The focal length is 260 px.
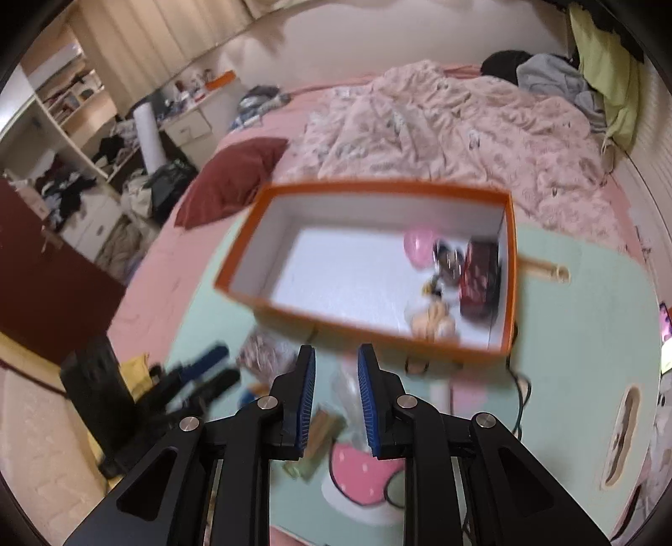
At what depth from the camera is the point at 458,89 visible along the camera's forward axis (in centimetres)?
64.7

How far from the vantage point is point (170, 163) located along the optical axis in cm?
133.6

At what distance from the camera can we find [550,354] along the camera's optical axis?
15.5cm

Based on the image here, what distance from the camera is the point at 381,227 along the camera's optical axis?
26.4 cm

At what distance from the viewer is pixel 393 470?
159mm

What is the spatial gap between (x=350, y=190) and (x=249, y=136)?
1.20m

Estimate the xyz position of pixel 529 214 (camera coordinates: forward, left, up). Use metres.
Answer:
(0.434, -0.428, 0.155)

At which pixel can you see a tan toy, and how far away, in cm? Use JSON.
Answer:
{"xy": [433, 321], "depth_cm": 17.6}

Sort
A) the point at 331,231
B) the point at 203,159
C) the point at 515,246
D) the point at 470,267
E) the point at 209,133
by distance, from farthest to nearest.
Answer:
the point at 203,159
the point at 209,133
the point at 331,231
the point at 470,267
the point at 515,246

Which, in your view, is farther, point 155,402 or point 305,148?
point 305,148

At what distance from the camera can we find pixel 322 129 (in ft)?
2.40

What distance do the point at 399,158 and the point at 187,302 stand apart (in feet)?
2.28

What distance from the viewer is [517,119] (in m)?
0.52

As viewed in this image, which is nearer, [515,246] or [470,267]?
[515,246]

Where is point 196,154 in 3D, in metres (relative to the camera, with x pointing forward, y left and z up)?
(1.333, 0.894, 0.842)

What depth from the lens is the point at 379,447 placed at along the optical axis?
0.06 m

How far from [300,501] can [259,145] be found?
3.317 ft

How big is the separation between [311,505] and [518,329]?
23.2 centimetres
